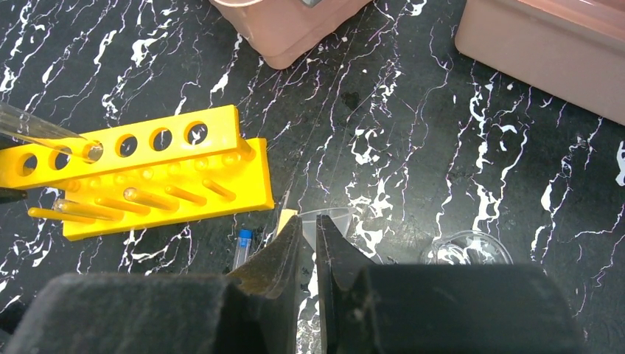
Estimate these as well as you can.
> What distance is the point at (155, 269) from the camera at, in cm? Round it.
approx. 34 cm
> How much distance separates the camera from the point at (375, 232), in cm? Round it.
approx. 32 cm
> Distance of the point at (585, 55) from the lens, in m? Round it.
approx. 0.26 m
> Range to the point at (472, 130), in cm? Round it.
approx. 33 cm
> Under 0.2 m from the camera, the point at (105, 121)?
no
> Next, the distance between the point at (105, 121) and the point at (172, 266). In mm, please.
approx. 200 mm
